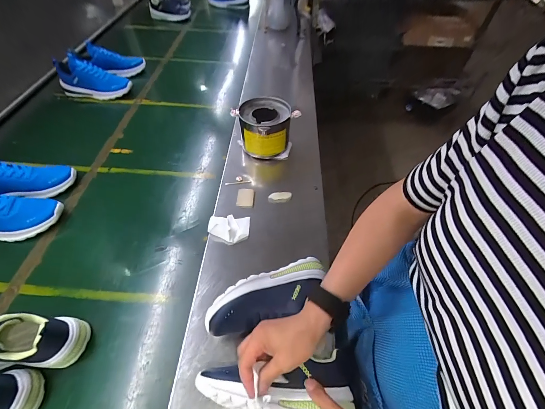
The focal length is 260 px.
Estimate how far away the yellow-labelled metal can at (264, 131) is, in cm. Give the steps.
Endpoints: (264, 96), (264, 159)
Real span ~ 17.7 cm
Span in pixels = 159 - 96 = 63 px
Depth = focal length * real span / span in pixels = 260 * 17.7 / 63 = 73.0 cm
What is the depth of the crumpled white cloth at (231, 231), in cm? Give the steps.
Endpoints: (207, 229), (249, 229)
Real span ~ 9.7 cm
Span in pixels = 249 - 207 = 42 px
Depth = focal length * real span / span in pixels = 260 * 9.7 / 42 = 60.0 cm
